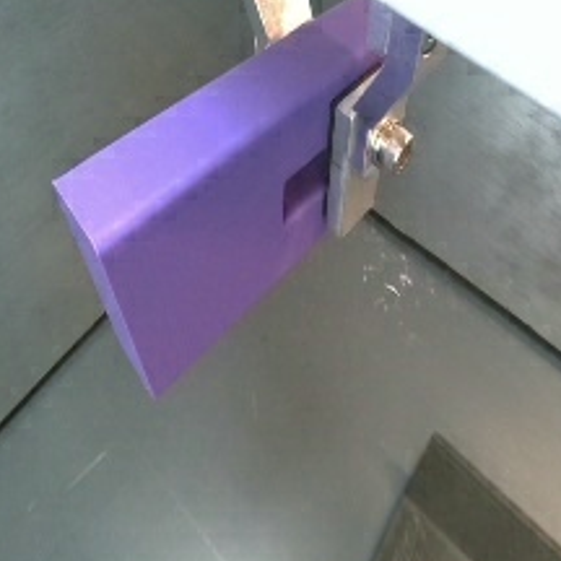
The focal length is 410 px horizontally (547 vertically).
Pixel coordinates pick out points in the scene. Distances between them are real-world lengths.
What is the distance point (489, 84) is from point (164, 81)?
0.916 feet

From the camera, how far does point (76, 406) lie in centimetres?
31.9

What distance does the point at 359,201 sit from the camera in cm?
15.2

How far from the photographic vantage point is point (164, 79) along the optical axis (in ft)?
1.182

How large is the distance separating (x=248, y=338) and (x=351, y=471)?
0.369 ft

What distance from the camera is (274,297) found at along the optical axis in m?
0.355

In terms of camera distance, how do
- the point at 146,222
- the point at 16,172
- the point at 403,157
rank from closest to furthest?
the point at 146,222, the point at 403,157, the point at 16,172

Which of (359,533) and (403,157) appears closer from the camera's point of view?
(403,157)

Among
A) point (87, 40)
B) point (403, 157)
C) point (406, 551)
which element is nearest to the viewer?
point (403, 157)

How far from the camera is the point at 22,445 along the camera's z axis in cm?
30.7

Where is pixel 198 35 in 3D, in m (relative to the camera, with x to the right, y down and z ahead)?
(-0.076, -0.172, 0.375)

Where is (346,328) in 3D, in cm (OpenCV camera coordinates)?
(5.6, 3.0, 34.0)

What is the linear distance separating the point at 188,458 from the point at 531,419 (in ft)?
0.845

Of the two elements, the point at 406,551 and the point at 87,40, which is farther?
the point at 87,40

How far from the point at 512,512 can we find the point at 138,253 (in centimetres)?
25.1

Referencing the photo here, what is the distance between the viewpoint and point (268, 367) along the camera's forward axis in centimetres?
32.7

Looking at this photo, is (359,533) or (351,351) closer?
(359,533)

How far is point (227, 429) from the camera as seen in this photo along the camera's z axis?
307mm

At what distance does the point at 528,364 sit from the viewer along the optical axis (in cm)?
32.1

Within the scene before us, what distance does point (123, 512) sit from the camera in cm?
28.6

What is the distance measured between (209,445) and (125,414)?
2.68 inches

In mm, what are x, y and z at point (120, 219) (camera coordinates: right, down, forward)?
(-37, -11, 96)

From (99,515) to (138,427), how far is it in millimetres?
50
